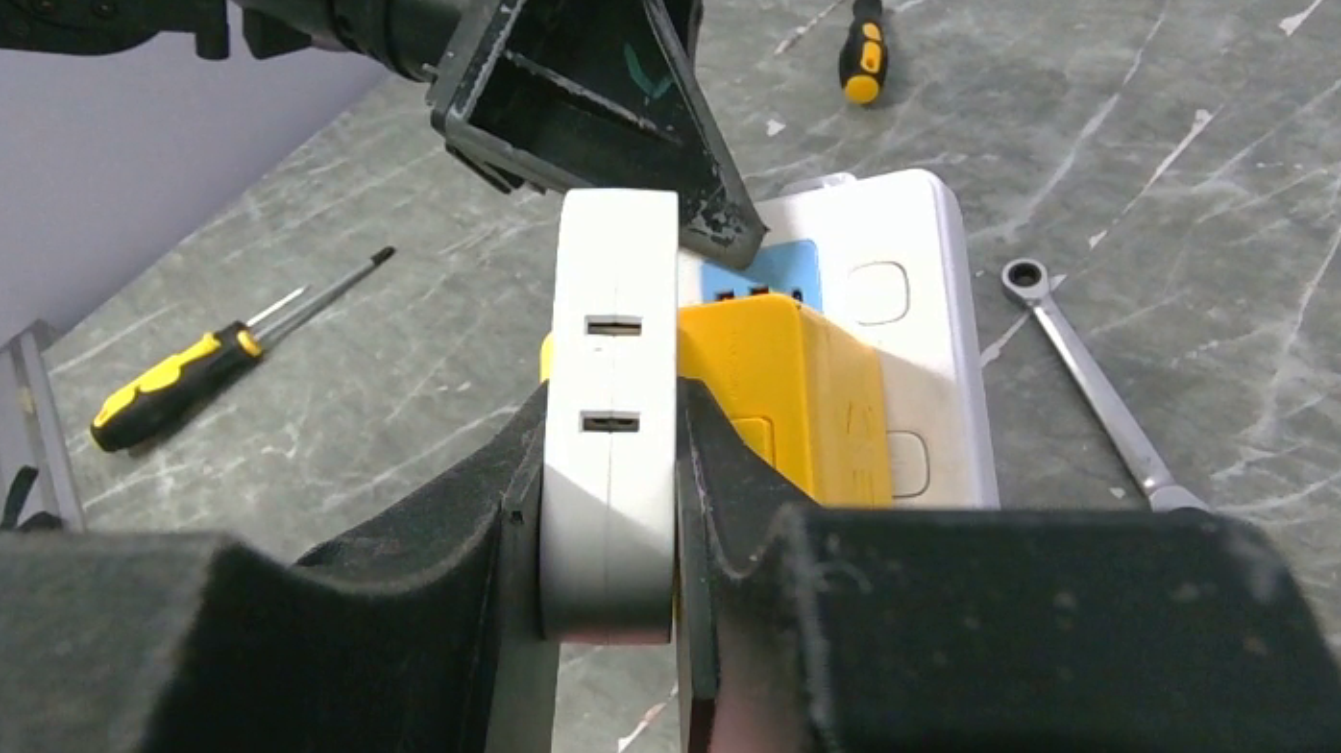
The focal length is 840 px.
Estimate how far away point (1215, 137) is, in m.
0.37
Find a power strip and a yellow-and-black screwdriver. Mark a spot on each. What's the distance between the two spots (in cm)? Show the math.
Power strip: pixel (880, 223), depth ~ 21.0 cm
Yellow-and-black screwdriver: pixel (173, 390), depth ~ 48.1 cm
Offset in the image plane ~ 34.7 cm
Depth offset = 48.1 - 21.0 = 27.1 cm
Distance = sqrt(offset in the image plane**2 + depth offset**2) = sqrt(34.7**2 + 27.1**2) = 44.0 cm
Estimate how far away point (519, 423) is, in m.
0.12
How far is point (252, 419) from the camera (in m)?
0.47
